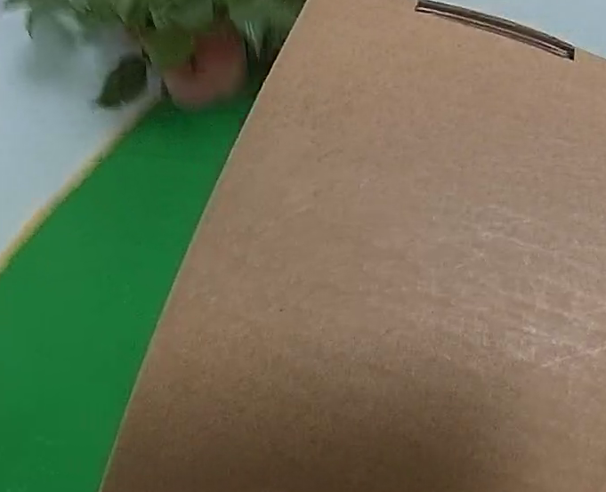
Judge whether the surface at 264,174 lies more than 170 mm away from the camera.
no
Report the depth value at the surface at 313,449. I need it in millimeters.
77
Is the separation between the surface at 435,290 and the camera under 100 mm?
yes
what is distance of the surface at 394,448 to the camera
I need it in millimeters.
76
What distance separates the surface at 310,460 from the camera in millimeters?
77
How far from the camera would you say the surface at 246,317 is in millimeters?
85
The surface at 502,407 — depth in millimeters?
75
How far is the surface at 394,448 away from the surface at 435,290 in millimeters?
25
